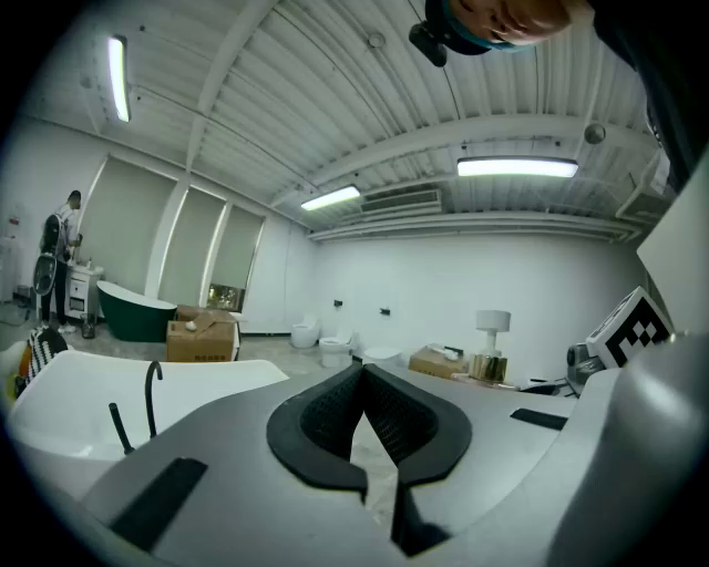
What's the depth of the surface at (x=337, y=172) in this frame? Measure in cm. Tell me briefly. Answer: About 187 centimetres.
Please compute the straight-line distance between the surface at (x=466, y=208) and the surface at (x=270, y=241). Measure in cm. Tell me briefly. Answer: The distance is about 381 centimetres.
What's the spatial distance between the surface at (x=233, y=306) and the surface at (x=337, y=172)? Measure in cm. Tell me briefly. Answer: Estimated: 300 centimetres.
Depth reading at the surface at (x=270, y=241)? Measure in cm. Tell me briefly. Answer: Estimated at 334 centimetres.
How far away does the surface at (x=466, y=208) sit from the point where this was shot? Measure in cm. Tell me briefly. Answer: 230 centimetres, roughly.
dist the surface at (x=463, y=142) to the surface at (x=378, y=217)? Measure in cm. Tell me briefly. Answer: They're about 166 centimetres apart.
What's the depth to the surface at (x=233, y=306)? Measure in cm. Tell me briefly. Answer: Close to 282 centimetres.
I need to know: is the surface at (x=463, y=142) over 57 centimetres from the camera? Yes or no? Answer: Yes
